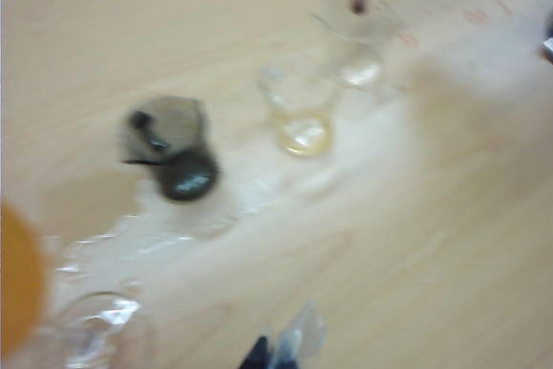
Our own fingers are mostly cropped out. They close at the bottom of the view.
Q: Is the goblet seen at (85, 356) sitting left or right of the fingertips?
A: left
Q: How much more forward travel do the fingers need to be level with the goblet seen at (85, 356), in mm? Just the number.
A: 126
